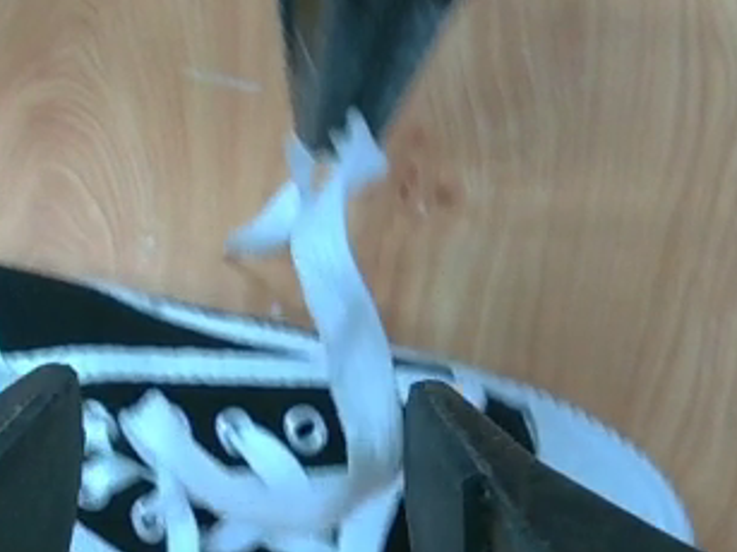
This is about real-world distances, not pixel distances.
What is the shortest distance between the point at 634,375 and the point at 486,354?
0.135ft

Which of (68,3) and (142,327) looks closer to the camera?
(142,327)

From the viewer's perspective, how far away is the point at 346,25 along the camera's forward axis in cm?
13.7

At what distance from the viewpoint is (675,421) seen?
0.939 feet

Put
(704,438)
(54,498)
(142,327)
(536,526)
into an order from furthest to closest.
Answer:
(704,438) > (142,327) > (54,498) > (536,526)

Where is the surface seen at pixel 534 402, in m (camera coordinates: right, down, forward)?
(0.039, 0.030, 0.249)

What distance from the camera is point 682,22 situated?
0.323 metres

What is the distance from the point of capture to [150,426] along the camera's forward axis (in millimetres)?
205

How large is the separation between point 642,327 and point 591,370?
2.0 cm

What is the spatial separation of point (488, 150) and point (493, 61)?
2.9 centimetres

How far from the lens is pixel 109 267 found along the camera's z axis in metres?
0.281

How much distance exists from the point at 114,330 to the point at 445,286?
0.358 feet

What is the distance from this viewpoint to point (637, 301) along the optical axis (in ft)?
0.968

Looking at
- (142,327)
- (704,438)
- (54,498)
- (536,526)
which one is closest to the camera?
(536,526)

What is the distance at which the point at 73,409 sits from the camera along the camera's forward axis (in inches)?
5.39

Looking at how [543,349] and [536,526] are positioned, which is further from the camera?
[543,349]

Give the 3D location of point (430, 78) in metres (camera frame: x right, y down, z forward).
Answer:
(0.018, -0.059, 0.308)

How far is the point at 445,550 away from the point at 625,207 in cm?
21.8

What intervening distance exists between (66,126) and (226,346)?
108mm

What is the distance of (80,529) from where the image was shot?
0.200 m

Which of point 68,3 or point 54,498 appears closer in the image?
point 54,498

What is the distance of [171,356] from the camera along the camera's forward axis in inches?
8.36

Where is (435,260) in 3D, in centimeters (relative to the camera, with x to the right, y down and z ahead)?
(1.8, -0.4, 29.2)
